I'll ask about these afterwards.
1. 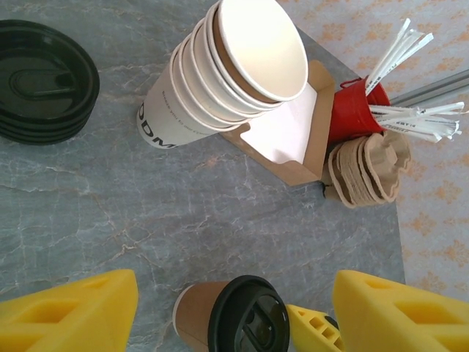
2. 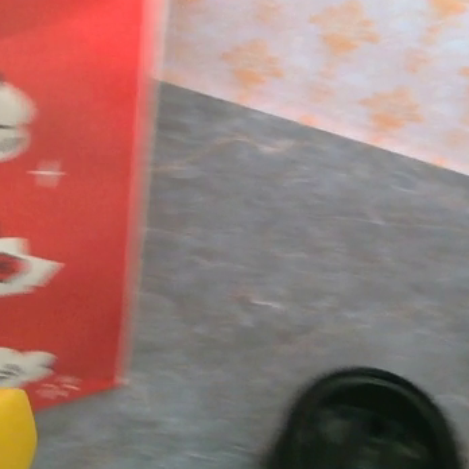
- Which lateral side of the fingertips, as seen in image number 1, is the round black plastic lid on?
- Left
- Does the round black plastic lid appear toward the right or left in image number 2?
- Right
